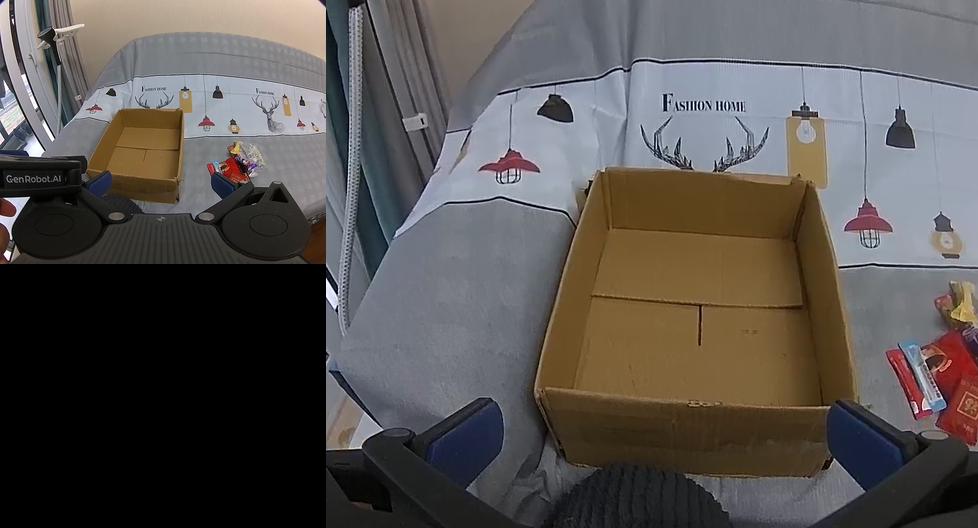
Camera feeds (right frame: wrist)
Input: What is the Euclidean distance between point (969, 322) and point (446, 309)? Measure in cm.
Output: 62.9 cm.
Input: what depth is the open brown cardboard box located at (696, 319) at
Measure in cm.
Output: 59.8 cm.
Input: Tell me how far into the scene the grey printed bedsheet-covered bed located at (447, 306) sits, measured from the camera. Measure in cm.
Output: 44.8 cm.
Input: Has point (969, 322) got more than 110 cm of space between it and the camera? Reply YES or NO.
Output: NO.
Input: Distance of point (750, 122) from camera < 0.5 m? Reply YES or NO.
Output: NO.
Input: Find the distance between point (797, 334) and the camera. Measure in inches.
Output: 22.6 in.
